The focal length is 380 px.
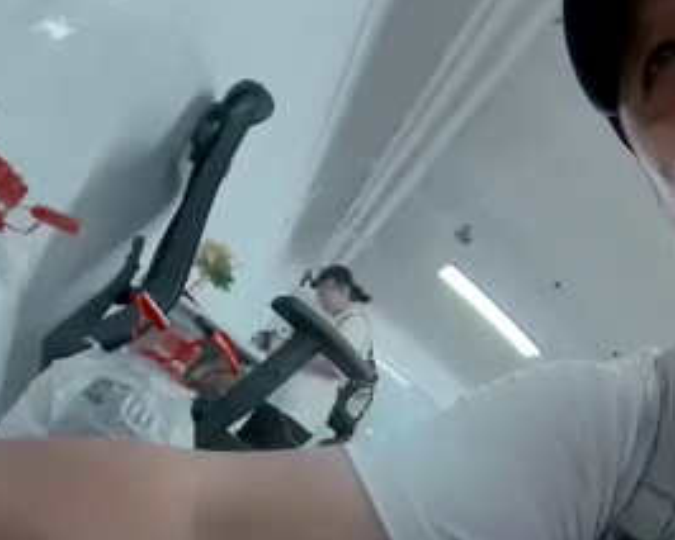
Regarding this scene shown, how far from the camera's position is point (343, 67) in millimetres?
1967

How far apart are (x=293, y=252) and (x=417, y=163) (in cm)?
133.9

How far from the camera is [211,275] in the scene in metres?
1.415

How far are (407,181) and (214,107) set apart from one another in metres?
2.295

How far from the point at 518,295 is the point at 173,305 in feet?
10.836

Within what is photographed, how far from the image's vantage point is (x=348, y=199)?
3.321 m

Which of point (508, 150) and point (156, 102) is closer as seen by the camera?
point (156, 102)

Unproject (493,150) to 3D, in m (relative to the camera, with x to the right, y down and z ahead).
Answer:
(1.062, -0.829, 2.785)

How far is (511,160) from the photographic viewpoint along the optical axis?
2772 millimetres

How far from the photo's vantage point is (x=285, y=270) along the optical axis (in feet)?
12.195

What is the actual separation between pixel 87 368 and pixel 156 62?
0.672m

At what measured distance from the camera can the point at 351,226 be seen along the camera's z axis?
3.460 meters

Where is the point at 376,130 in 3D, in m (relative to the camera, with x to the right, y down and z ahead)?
(0.289, -0.963, 2.837)

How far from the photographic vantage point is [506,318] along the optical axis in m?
3.370

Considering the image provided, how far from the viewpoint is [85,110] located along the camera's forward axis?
618mm

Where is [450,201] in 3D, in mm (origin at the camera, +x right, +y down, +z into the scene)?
(863, -536, 3170)

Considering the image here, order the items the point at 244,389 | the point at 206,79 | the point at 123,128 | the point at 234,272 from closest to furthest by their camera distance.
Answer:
1. the point at 244,389
2. the point at 123,128
3. the point at 206,79
4. the point at 234,272

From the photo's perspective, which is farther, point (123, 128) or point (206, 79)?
point (206, 79)

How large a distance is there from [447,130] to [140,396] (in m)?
2.779

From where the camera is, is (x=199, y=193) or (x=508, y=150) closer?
(x=199, y=193)

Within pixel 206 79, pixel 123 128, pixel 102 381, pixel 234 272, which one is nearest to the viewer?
pixel 102 381

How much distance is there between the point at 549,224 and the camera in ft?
9.619

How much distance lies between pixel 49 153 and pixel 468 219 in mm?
3023
